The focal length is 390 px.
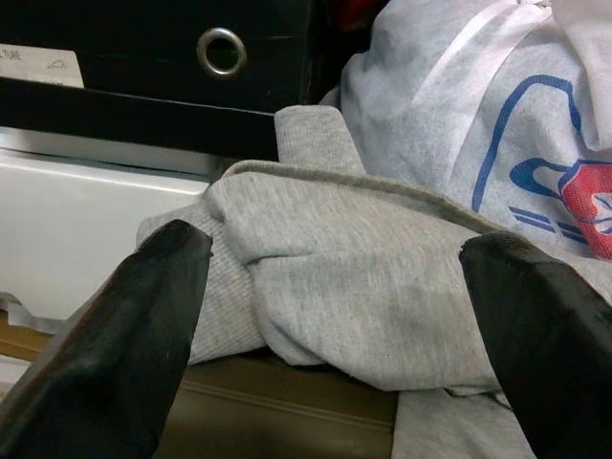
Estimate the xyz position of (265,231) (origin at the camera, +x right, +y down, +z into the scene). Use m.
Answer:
(-0.015, 0.002, 0.146)

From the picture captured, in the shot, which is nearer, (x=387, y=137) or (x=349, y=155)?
(x=349, y=155)

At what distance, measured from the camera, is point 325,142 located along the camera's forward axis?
0.613 feet

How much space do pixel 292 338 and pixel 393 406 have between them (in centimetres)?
5.3

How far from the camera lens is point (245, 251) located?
14.6 cm

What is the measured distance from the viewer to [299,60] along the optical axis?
212 millimetres

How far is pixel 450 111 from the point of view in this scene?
23.8 cm

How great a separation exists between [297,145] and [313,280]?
0.07m

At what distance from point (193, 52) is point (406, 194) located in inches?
5.64

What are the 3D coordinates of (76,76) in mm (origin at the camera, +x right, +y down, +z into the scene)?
(-136, -89, 229)

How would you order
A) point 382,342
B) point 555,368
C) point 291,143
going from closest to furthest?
point 555,368
point 382,342
point 291,143

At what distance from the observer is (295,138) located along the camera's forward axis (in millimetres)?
188

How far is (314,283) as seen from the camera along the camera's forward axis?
143 mm

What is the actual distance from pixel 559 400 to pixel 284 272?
9.3 cm

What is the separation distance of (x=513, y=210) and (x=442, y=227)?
0.09 meters

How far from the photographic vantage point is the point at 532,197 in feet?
0.74

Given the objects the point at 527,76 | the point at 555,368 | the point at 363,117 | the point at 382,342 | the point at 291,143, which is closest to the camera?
the point at 555,368

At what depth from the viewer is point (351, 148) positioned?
19.1 centimetres

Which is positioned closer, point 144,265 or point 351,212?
point 144,265

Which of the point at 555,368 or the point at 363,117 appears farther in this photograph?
the point at 363,117

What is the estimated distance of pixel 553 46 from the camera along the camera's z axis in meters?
0.23

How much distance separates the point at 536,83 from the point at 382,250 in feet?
0.52

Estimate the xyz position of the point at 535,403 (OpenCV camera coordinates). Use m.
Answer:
(0.043, 0.033, 0.073)
